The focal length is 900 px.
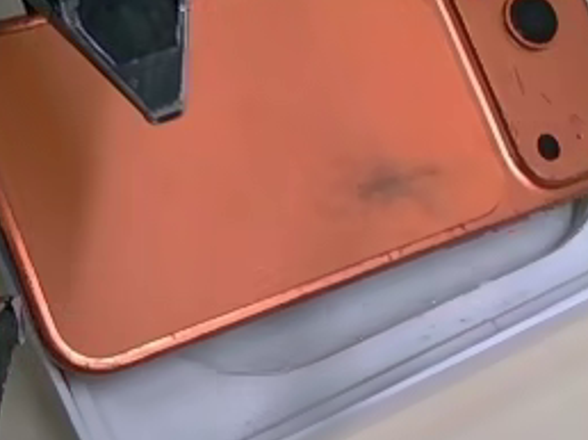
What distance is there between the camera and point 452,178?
198mm

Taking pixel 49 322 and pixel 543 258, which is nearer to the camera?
pixel 49 322

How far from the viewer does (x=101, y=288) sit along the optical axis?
0.543 feet

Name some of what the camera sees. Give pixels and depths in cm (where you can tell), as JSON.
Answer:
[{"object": "orange-copper phone", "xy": [247, 156]}, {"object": "white box", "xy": [336, 416], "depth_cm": 19.4}]

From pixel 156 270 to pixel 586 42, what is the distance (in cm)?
12.2

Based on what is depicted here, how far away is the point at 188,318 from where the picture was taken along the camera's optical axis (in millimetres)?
169

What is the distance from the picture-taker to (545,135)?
0.208 m

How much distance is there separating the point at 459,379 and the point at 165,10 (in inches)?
4.81

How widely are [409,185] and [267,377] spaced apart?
0.170 feet

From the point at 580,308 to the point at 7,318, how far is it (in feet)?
0.516

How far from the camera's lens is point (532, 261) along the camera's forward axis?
226 millimetres

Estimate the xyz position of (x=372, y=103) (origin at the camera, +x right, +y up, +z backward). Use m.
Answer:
(0.017, 0.025, -0.198)

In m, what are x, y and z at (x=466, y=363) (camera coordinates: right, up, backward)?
(0.040, -0.033, -0.208)

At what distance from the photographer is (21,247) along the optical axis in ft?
0.536

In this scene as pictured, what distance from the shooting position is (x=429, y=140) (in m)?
0.199

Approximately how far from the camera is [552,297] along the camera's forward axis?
0.221m
